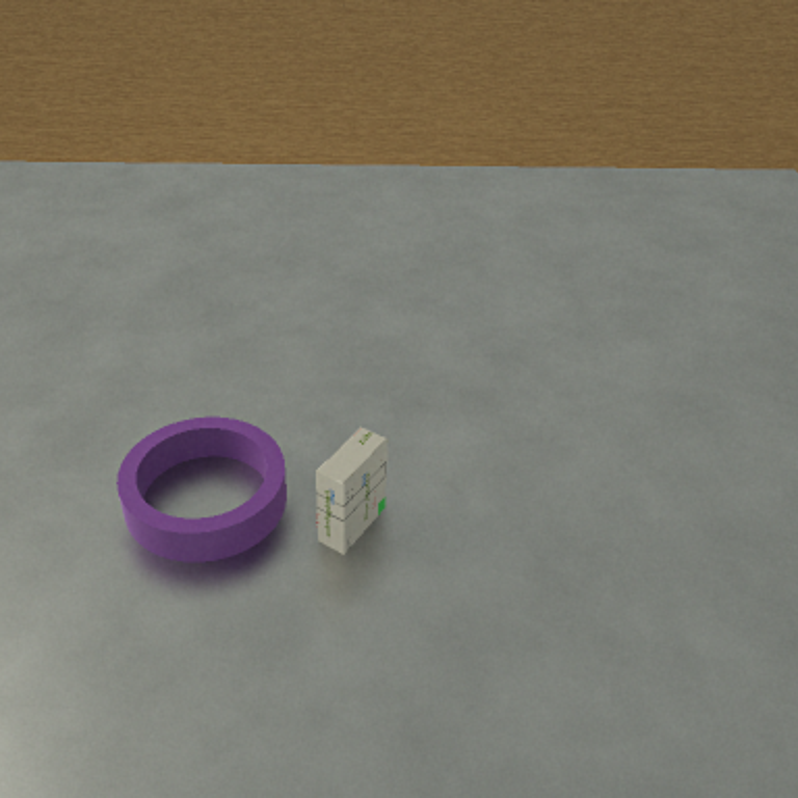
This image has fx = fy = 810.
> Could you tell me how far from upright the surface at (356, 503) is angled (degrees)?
0 deg
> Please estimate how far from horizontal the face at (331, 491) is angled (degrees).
89 deg
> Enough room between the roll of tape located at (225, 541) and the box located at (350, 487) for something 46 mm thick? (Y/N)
N
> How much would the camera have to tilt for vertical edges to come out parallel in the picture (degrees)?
39 deg
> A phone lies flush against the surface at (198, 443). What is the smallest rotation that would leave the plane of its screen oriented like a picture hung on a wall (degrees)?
0 deg
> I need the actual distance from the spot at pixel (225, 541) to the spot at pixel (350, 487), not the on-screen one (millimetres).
77 mm
